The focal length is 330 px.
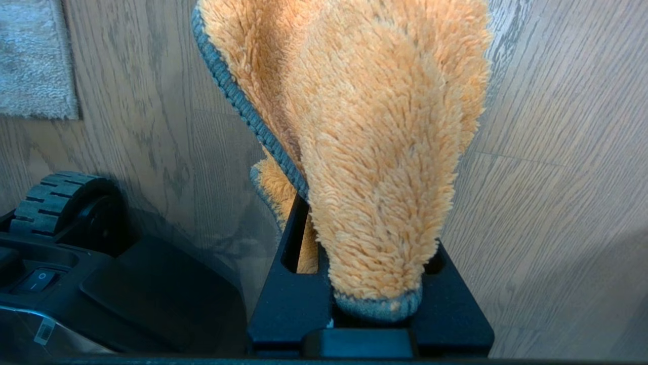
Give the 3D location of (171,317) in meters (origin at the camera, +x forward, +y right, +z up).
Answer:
(0.382, -0.182, -0.159)

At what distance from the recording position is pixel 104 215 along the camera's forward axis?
0.45 metres

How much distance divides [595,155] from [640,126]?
0.05 meters

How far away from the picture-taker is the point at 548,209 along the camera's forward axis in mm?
426

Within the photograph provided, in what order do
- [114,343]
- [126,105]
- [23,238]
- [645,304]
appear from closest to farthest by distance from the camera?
[114,343], [23,238], [126,105], [645,304]

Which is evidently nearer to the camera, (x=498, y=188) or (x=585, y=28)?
(x=585, y=28)

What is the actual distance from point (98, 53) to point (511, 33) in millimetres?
478

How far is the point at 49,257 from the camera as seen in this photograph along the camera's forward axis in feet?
1.11

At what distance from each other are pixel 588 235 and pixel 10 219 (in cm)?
73.3

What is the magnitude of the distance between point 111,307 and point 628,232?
0.64 metres

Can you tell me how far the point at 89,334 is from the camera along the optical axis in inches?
11.37

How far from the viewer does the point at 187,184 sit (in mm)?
464

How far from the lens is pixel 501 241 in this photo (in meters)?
0.45

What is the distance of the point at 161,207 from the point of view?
0.48 meters

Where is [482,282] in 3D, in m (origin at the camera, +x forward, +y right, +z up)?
(0.485, 0.237, -0.149)

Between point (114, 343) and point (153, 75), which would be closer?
point (114, 343)

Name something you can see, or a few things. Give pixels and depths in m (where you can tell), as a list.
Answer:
- ribbed black wheel (56, 195): 0.381 m
- cloth (374, 132)

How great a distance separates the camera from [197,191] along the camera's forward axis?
1.535 feet
